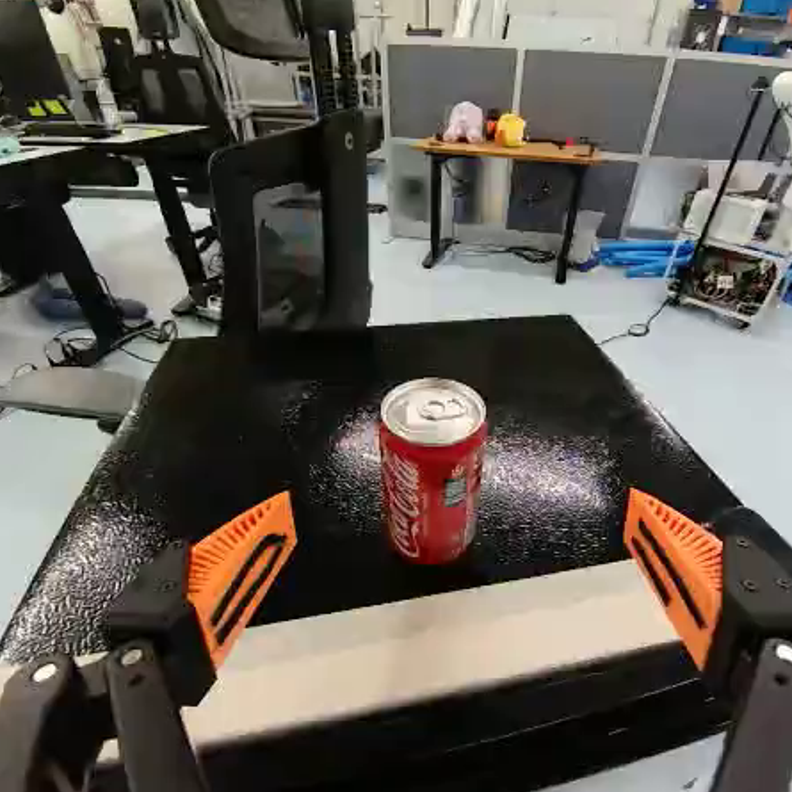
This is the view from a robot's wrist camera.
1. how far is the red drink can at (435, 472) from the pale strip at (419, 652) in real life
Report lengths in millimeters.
98 millimeters.
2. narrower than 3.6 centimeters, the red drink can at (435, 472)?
No.
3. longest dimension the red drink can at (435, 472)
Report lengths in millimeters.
114 millimeters.
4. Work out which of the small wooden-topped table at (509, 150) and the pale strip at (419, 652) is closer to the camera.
The pale strip.
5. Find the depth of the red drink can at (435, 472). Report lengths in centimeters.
21.3 centimeters.
